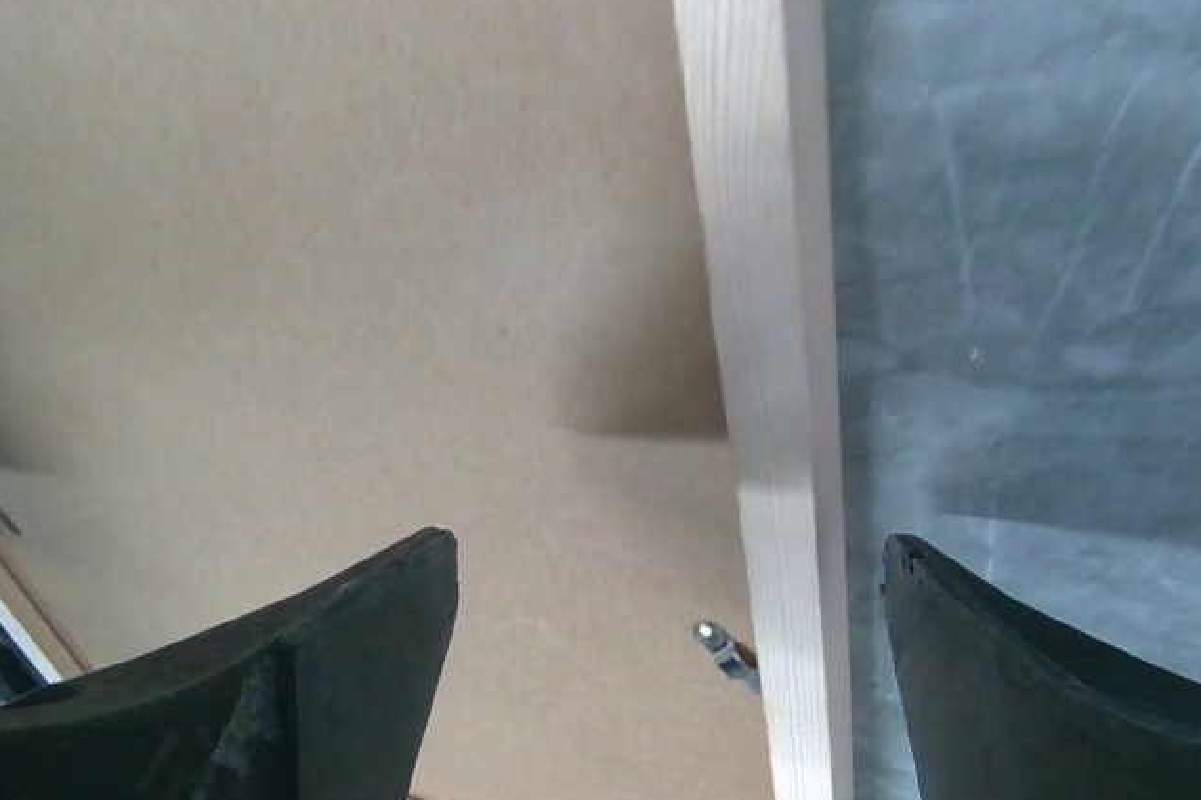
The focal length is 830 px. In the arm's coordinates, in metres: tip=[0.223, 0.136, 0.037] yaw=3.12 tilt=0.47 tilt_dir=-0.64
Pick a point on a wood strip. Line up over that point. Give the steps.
Wood strip: at (747, 27)
Going straight down, the gripper lands at: (705, 489)
Gap right in the picture ≈ 0.010 m
Gap up in the picture ≈ 0.084 m
Picture right, in the arm's axes = (cos(yaw), sin(yaw)) = (cos(3.12), sin(3.12)) = (-1.000, 0.022)
Picture up, in the arm's axes = (-sin(yaw), cos(yaw)) = (-0.022, -1.000)
Move = gap right * picture right + gap up * picture up = 0.010 * (-1.000, 0.022) + 0.084 * (-0.022, -1.000) = (-0.012, -0.084) m
Goal = tip + move = (0.223, 0.136) + (-0.012, -0.084) = (0.211, 0.052) m
Length of the move = sqrt((-0.012)^2 + (-0.084)^2) = 0.085 m
Already lined up (within 0.02 m)? 0.085 >= 0.02, so no
